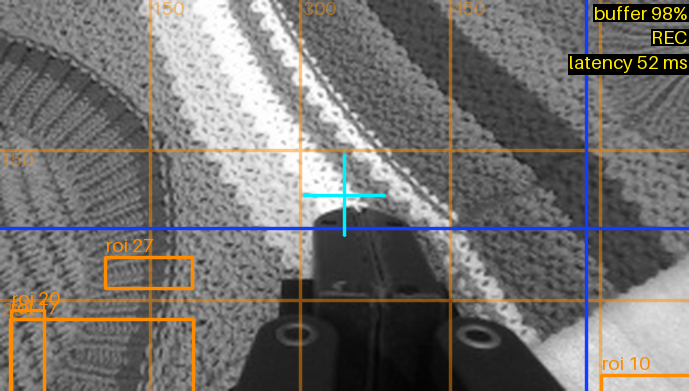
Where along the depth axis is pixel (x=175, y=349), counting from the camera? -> 8.9 cm
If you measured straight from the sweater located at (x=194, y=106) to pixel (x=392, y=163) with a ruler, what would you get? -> 4.9 cm
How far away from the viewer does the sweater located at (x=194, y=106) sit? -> 12.4 cm
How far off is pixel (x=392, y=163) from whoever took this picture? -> 11.9 cm
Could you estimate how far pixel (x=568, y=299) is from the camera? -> 11.0 cm
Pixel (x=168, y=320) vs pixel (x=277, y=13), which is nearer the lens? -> pixel (x=168, y=320)
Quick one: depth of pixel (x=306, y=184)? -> 11.7 cm
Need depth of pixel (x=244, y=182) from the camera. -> 11.8 cm
